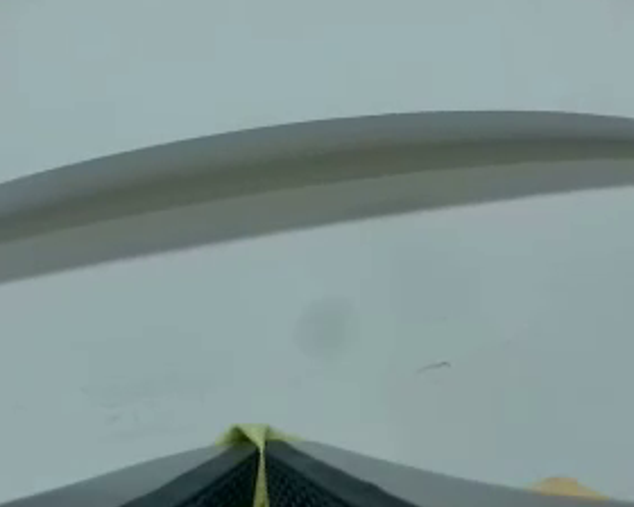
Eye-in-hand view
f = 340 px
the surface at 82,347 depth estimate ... 57.6 cm.
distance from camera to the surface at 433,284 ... 75.2 cm.
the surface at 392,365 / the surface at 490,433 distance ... 29.9 cm.
